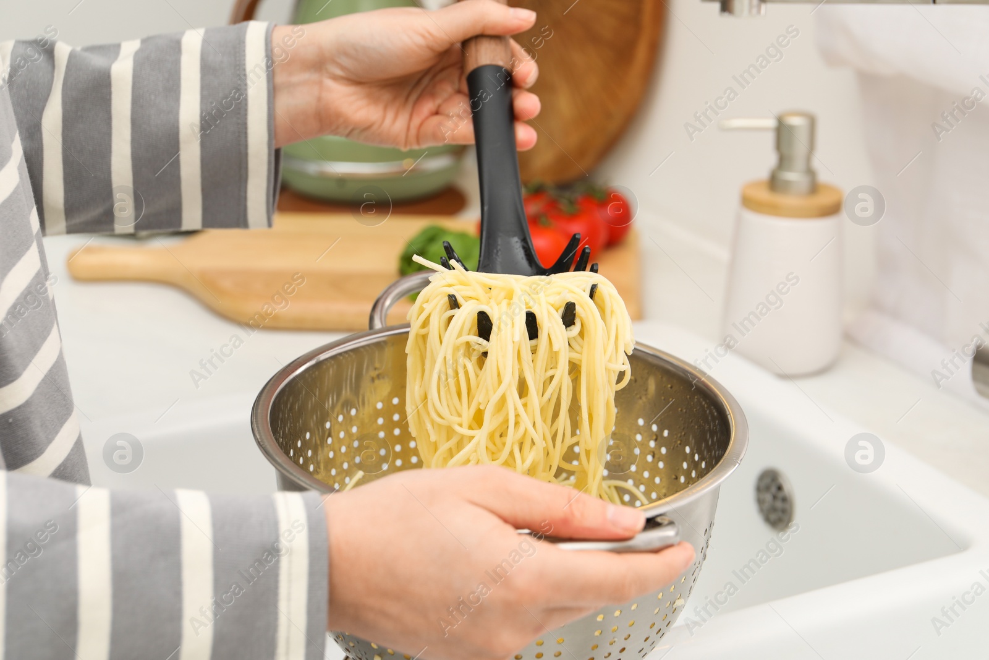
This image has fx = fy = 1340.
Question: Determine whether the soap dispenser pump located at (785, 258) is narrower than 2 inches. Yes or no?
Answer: No.

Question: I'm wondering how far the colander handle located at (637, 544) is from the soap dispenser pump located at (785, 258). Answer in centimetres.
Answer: 42.0 centimetres.

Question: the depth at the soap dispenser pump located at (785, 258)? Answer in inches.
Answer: 35.4 inches.

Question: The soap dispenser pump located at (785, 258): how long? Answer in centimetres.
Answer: 17.8 centimetres.

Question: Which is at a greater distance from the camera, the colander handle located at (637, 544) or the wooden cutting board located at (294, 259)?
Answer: The wooden cutting board.

